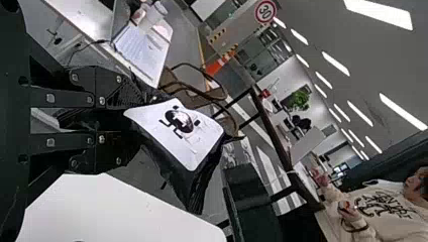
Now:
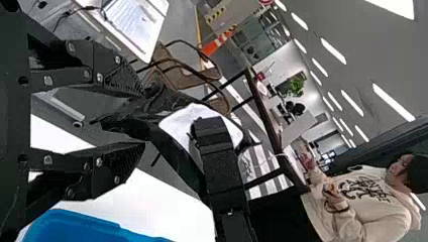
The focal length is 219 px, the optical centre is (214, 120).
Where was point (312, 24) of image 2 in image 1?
[312, 39]
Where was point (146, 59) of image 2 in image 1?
[154, 85]
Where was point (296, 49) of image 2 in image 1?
[298, 64]
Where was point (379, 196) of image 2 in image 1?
[399, 212]
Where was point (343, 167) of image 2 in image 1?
[358, 182]
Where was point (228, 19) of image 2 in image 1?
[229, 39]
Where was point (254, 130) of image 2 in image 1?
[263, 147]
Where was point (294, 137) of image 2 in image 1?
[303, 154]
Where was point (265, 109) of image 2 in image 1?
[272, 126]
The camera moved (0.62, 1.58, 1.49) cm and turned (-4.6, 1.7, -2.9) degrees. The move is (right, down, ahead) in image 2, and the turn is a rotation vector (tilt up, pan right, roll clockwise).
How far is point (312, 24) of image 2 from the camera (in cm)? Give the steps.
Match in image 1: (312, 39)
Lens distortion: small
Corrected for the turn = (312, 39) rotated by (4.6, -1.7, 2.9) degrees = (312, 25)
Shift in y = 25 - 24 = 1 px, too small to triangulate
Depth ~ 620.2 cm
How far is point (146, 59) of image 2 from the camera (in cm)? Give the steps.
Match in image 1: (154, 85)
Lens distortion: small
Corrected for the turn = (154, 85) rotated by (4.6, -1.7, 2.9) degrees = (148, 63)
Shift in y = 63 - 59 = 4 px, too small to triangulate
Depth ~ 102.5 cm
